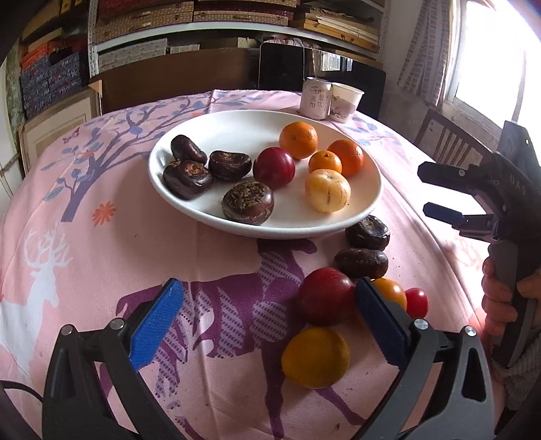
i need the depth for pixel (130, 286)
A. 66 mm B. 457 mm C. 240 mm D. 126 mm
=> D
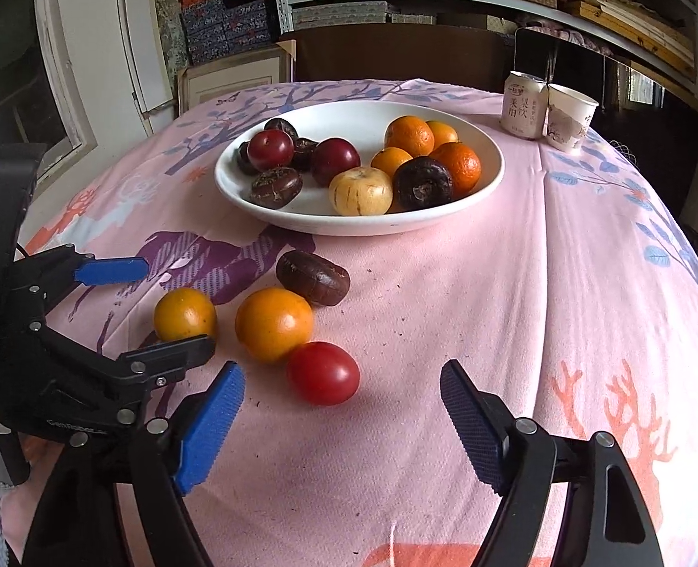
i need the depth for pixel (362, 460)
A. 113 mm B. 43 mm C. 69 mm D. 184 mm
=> A
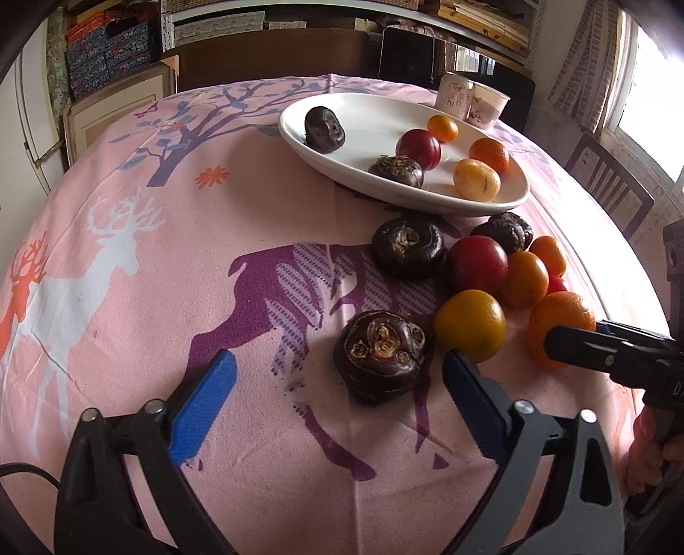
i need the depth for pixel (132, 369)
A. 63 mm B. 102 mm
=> B
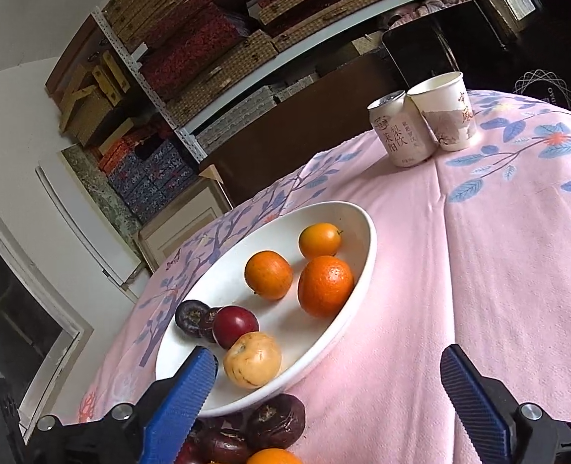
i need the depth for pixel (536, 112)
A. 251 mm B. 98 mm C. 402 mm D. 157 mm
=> A
